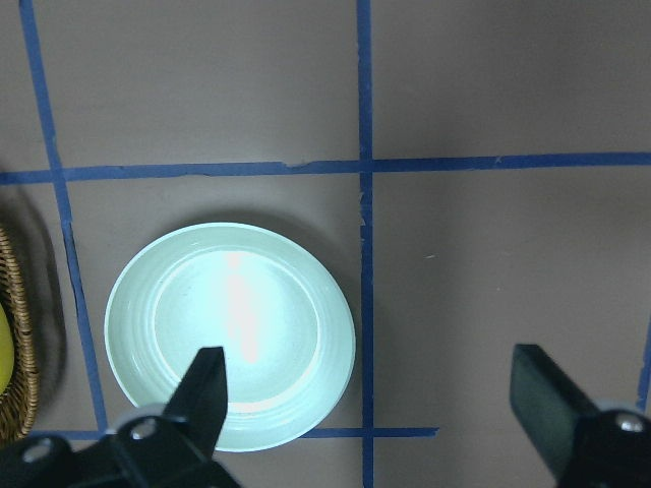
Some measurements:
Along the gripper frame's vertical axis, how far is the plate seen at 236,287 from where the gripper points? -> down 43 mm
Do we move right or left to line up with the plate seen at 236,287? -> left
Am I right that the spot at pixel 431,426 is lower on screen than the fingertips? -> yes
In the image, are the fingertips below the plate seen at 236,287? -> yes
